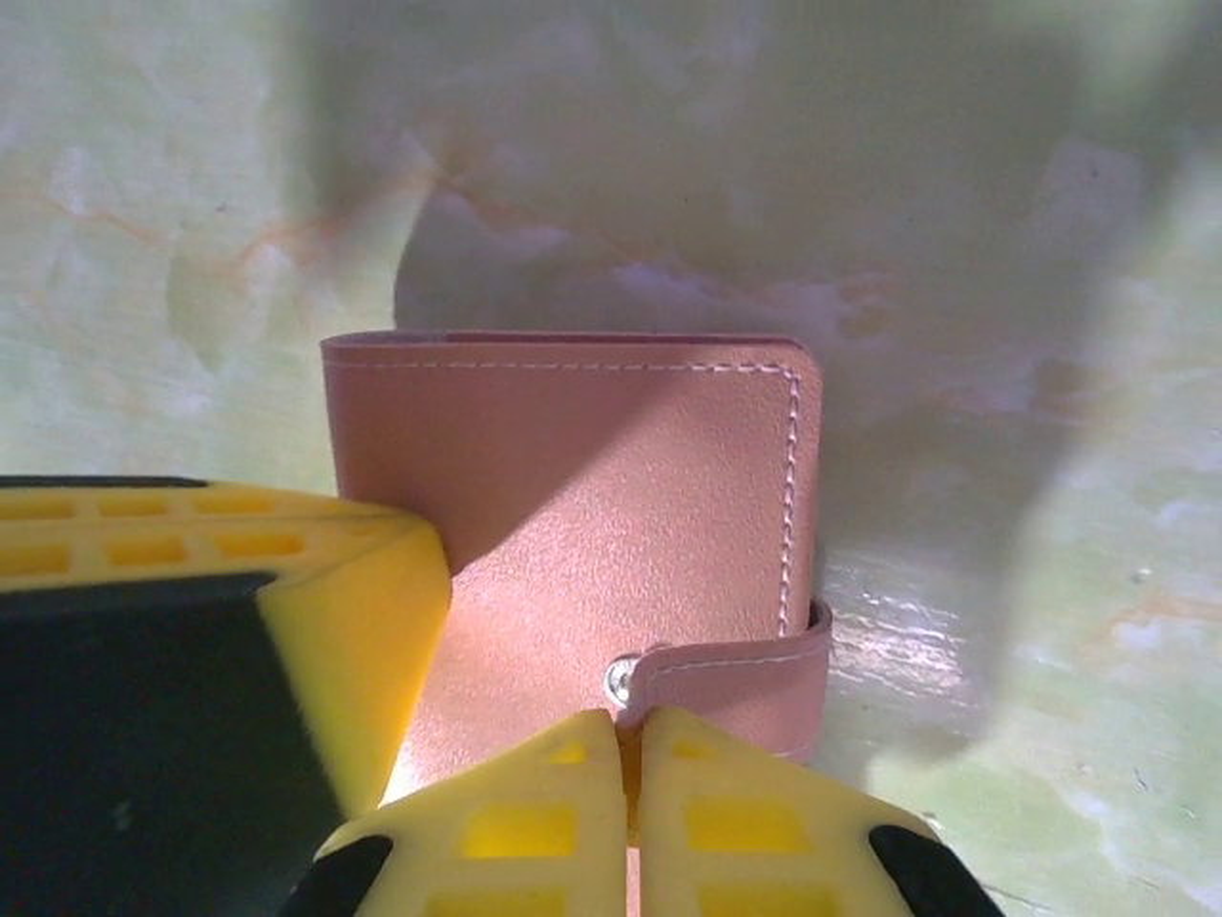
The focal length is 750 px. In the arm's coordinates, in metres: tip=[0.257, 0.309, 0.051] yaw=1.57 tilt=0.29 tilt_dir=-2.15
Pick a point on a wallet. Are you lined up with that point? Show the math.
Wallet: pixel (617, 486)
Spot straight below the gripper: (654, 687)
Error right in the picture: about -0.007 m
Error up in the picture: about 0.028 m
Picture right, in the arm's axes = (cos(yaw), sin(yaw)) = (cos(1.57), sin(1.57)) = (0.001, 1.000)
Picture up, in the arm's axes = (-sin(yaw), cos(yaw)) = (-1.000, 0.001)
Move = error right * picture right + error up * picture up = -0.007 * (0.001, 1.000) + 0.028 * (-1.000, 0.001) = (-0.028, -0.007) m
Target = tip + move = (0.257, 0.309) + (-0.028, -0.007) = (0.229, 0.302) m
Length of the move = sqrt((-0.028)^2 + (-0.007)^2) = 0.029 m
Lined up (within 0.02 m)? 0.029 >= 0.02, so no
